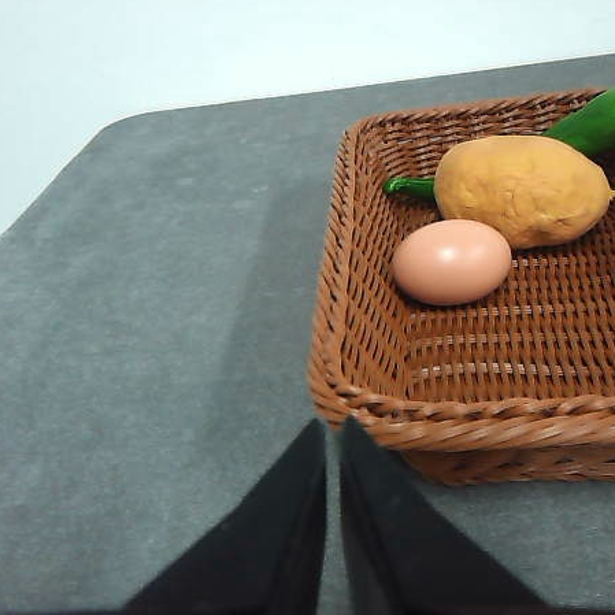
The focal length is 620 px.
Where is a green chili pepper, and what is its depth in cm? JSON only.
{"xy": [604, 118], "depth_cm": 36.3}
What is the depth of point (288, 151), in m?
0.57
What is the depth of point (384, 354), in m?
0.28
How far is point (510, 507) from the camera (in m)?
0.24
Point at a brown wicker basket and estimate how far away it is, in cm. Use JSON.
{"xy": [365, 370], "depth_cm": 24.9}
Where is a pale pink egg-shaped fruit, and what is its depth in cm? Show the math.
Location: (454, 260)
Edges: (392, 271), (512, 254)
Size in pixels = sqrt((512 - 392)^2 + (271 - 254)^2) = 121 px
True size: about 6.0 cm
Distance = focal length * true size / size in pixels = 620 * 6.0 / 121 = 30.7 cm
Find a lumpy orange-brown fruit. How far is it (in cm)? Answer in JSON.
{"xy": [522, 188], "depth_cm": 32.1}
